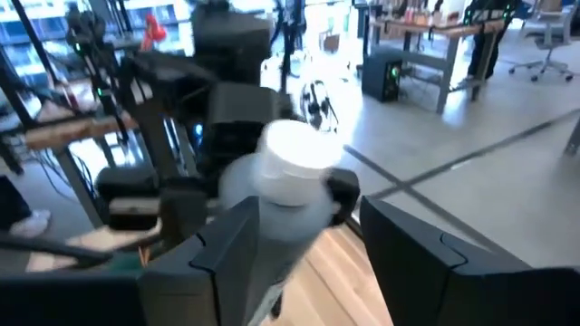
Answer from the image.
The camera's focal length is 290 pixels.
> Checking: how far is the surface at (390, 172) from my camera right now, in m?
Approximately 2.390 m
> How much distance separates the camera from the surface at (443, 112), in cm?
Approximately 326.4 cm
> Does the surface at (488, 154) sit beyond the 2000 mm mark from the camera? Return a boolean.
True
